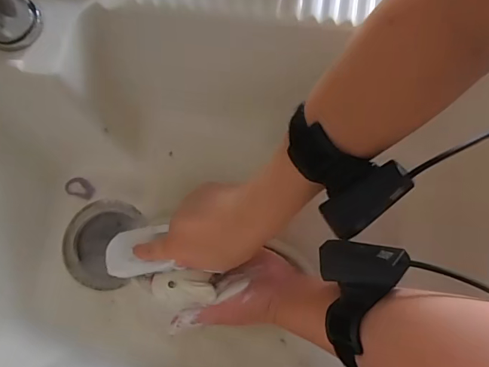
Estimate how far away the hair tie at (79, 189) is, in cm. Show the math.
Edge pixels: (65, 183), (95, 192)
True span ≈ 4.0 cm
Apparent span = √((95 - 65)² + (192 - 183)²) = 31 px
Focal length ≈ 420 px
Distance = focal length × true span / apparent span = 420 × 4.0 / 31 = 54.2 cm
